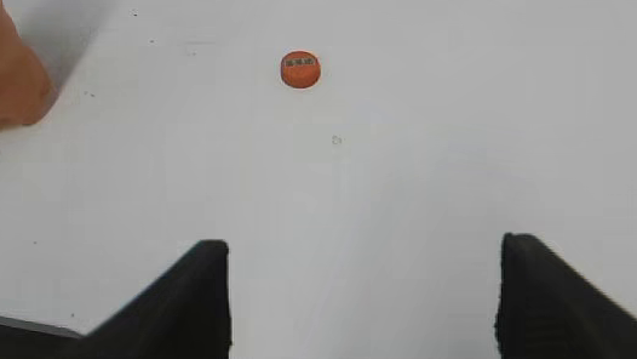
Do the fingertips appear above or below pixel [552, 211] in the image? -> below
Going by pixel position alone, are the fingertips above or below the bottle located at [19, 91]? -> below
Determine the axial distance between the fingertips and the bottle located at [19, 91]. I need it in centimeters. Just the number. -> 27.4
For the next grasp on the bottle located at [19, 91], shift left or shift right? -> left
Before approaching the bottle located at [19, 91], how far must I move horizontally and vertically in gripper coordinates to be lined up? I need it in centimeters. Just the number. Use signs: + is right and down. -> -21.8, 4.6
